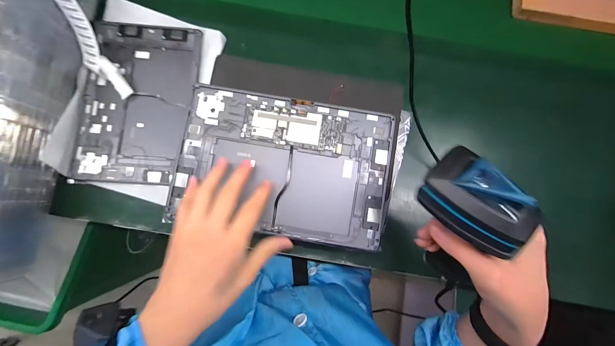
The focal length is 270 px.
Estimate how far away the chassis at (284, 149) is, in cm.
33.1
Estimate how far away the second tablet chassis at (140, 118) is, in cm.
42.6
